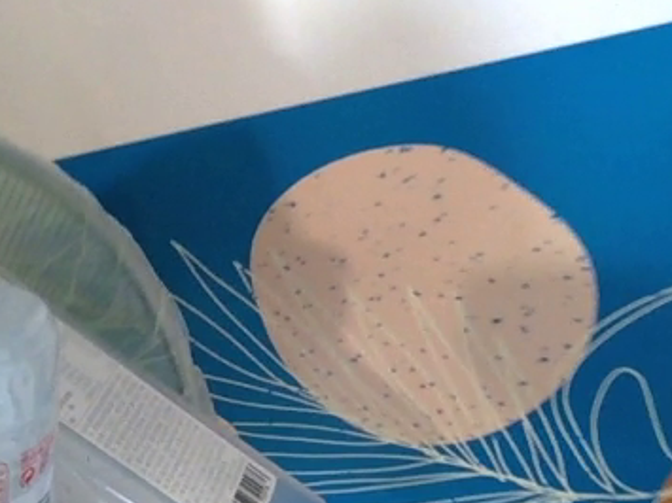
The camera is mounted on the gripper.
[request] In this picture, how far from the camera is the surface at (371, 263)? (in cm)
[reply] 38.3cm.
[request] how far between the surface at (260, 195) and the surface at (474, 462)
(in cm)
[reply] 19.1cm.
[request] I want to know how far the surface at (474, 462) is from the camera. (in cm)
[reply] 42.1cm.
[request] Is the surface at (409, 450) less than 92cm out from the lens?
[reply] Yes.
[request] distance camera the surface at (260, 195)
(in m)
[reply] 0.380m.
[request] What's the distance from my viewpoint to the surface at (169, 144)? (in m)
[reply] 0.379m.
